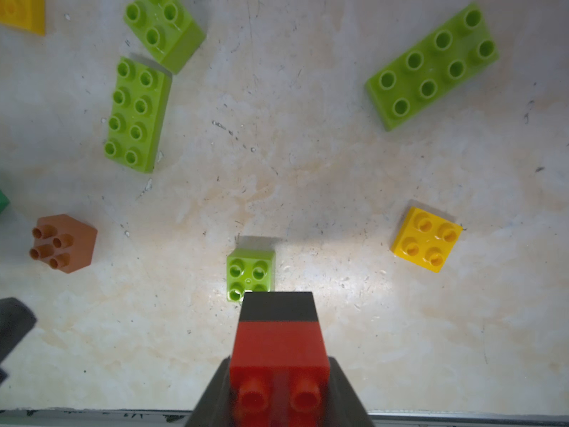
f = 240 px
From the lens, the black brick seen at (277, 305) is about 9.4 cm away.
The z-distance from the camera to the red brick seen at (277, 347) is 7.5 cm.
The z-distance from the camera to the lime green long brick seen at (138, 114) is 16.2 cm.
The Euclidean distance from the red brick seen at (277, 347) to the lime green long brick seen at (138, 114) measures 16.4 cm.
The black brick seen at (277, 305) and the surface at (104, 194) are 17.5 cm apart.
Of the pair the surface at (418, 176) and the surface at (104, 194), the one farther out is the surface at (104, 194).
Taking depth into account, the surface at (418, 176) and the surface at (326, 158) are 6.1 cm apart.
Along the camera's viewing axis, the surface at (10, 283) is 20.9 cm out.
